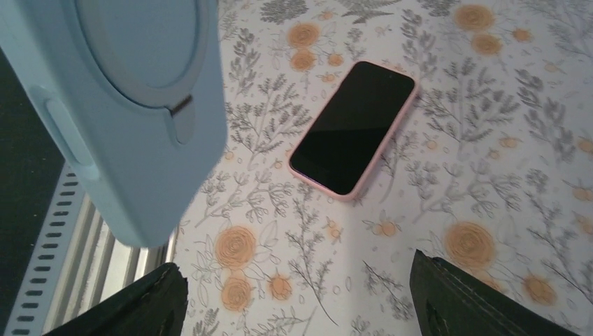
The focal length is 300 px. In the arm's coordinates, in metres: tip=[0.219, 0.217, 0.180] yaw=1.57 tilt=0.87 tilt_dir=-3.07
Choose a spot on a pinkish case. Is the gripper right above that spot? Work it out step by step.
Pinkish case: pixel (343, 197)
Where the gripper would land: (323, 296)
Offset right in the picture: about 0.020 m
Offset up in the picture: about 0.082 m
Picture right, in the arm's axes = (cos(yaw), sin(yaw)) = (cos(1.57), sin(1.57)) = (0.001, 1.000)
Picture up, in the arm's axes = (-sin(yaw), cos(yaw)) = (-1.000, 0.001)
Move = offset right * picture right + offset up * picture up = 0.020 * (0.001, 1.000) + 0.082 * (-1.000, 0.001) = (-0.082, 0.020) m
New position = tip + move = (0.219, 0.217) + (-0.082, 0.020) = (0.137, 0.237) m
Distance to move = sqrt((-0.082)^2 + 0.020^2) = 0.084 m
Lined up (within 0.02 m)? 0.084 >= 0.02, so no
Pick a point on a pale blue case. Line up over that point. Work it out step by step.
Pale blue case: pixel (112, 59)
Where the gripper would land: (323, 296)
Offset right in the picture: about -0.045 m
Offset up in the picture: about 0.048 m
Picture right, in the arm's axes = (cos(yaw), sin(yaw)) = (cos(1.57), sin(1.57)) = (0.001, 1.000)
Picture up, in the arm's axes = (-sin(yaw), cos(yaw)) = (-1.000, 0.001)
Move = offset right * picture right + offset up * picture up = -0.045 * (0.001, 1.000) + 0.048 * (-1.000, 0.001) = (-0.048, -0.045) m
New position = tip + move = (0.219, 0.217) + (-0.048, -0.045) = (0.171, 0.172) m
Distance to move = sqrt((-0.048)^2 + (-0.045)^2) = 0.066 m
Lined up already (within 0.02 m)? 0.066 >= 0.02, so no
